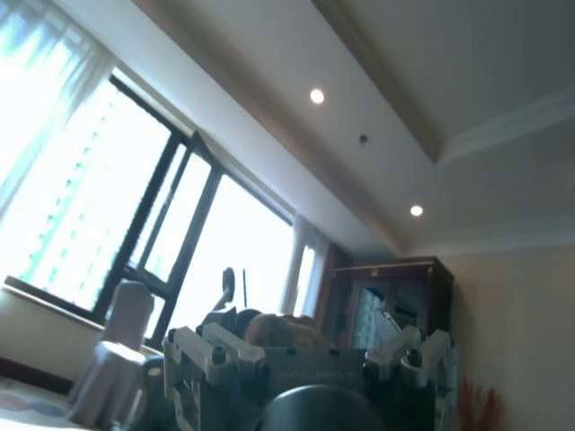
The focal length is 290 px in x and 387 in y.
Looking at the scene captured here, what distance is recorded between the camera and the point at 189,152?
10.856 feet

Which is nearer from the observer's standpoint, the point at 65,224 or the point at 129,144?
the point at 65,224

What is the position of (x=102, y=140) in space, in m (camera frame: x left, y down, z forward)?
(1.878, -0.585, 2.898)

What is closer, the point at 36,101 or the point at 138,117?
the point at 36,101

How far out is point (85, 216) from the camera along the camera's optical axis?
2764 millimetres

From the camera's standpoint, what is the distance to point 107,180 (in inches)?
113.66

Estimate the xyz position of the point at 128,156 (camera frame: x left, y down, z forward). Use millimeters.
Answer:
(1683, -483, 3018)

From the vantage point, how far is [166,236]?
3.050m

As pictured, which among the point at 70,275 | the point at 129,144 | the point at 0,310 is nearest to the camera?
the point at 0,310

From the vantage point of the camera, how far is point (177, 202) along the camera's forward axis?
3131mm

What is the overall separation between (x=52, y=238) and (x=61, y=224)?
11.5 centimetres

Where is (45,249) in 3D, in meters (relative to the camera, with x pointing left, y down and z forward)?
(2.175, 0.204, 2.570)

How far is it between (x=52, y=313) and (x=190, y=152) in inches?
67.26

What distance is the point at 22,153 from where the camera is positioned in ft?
7.637

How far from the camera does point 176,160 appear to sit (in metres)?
3.239

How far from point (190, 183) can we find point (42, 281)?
4.769 ft

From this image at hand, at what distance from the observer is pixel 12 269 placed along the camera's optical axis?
2.433m

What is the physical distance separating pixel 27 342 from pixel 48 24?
197.8 cm

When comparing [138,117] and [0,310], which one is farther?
[138,117]

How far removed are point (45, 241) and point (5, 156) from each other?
0.589 meters

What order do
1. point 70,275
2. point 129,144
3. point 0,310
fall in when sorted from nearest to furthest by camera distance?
point 0,310 < point 70,275 < point 129,144

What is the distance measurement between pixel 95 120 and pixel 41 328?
1.494 m

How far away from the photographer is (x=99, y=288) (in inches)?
106.62
